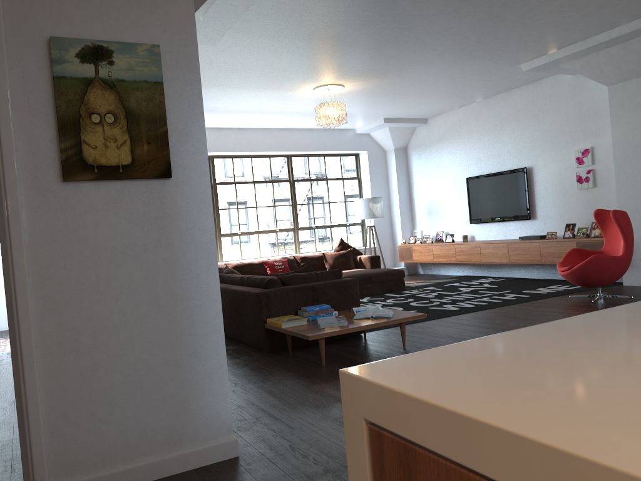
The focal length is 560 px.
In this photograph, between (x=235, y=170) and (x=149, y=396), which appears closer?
(x=149, y=396)

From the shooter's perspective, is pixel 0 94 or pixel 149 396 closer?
pixel 0 94

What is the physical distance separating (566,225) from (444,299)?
7.19 ft

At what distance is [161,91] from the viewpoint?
2.51m

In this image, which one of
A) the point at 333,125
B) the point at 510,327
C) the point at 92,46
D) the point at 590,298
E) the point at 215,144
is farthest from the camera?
the point at 215,144

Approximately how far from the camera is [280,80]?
278 inches

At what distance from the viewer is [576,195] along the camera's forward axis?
7923mm

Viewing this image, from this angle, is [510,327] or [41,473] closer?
[41,473]

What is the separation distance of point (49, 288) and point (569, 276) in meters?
5.54

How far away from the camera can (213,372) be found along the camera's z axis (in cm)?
262

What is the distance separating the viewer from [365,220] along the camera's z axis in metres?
11.4

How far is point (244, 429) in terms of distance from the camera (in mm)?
3015

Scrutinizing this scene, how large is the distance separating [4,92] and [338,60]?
4.72 m

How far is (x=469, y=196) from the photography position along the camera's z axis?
9.70 metres

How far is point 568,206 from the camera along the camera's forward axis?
806 centimetres

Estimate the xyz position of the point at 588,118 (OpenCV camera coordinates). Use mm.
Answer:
(3701, -1688, 7659)

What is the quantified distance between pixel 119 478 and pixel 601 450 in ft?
7.95

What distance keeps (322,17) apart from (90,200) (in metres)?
3.47

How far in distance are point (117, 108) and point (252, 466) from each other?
1701 mm

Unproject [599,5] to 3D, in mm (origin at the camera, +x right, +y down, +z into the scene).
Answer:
(2732, -2298, 5427)

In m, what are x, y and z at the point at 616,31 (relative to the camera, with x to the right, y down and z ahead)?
(3.29, -2.32, 6.17)

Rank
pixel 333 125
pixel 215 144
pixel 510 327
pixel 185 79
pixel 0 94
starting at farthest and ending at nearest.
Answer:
pixel 215 144 → pixel 333 125 → pixel 510 327 → pixel 185 79 → pixel 0 94

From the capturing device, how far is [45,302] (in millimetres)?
2289
